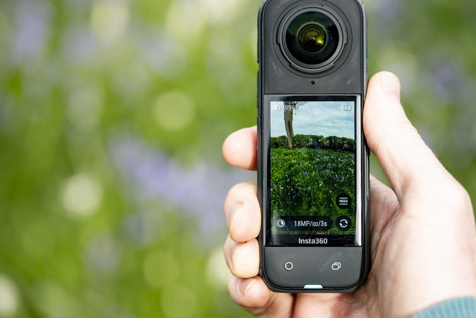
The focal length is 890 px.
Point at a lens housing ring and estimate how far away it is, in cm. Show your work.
Position in the image: (292, 57)
Opposite edges: (305, 5), (318, 72)
Span in pixels = √((318 - 305)² + (72 - 5)²) = 68 px
Actual span ≈ 2.8 cm
Distance from the camera = focal length · actual span / span in pixels = 890 · 2.8 / 68 = 36.6 cm
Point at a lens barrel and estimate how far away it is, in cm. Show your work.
Position in the image: (311, 38)
Opposite edges: (286, 15), (334, 61)
Span in pixels = √((334 - 286)² + (61 - 15)²) = 66 px
Actual span ≈ 2.7 cm
Distance from the camera = focal length · actual span / span in pixels = 890 · 2.7 / 66 = 36.4 cm
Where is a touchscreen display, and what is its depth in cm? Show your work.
Position in the image: (312, 172)
Opposite edges: (311, 244), (313, 100)
Span in pixels = √((313 - 311)² + (244 - 100)²) = 144 px
Actual span ≈ 5.9 cm
Distance from the camera = focal length · actual span / span in pixels = 890 · 5.9 / 144 = 36.5 cm
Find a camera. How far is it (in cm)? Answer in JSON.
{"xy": [313, 141], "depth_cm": 36.4}
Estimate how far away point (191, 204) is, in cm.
49.1
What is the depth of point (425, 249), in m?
0.33
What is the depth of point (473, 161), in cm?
51.7
